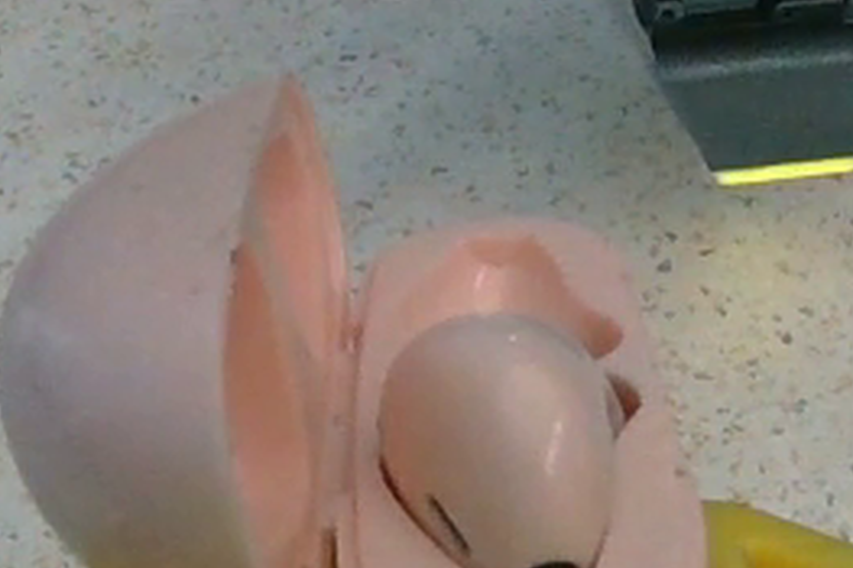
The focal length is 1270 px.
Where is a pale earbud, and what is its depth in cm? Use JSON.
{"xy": [497, 413], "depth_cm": 6.6}
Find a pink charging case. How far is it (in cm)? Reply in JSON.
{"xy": [192, 365], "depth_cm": 5.9}
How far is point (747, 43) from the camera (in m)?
0.262
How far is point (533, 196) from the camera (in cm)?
33.1
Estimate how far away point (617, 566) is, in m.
0.064
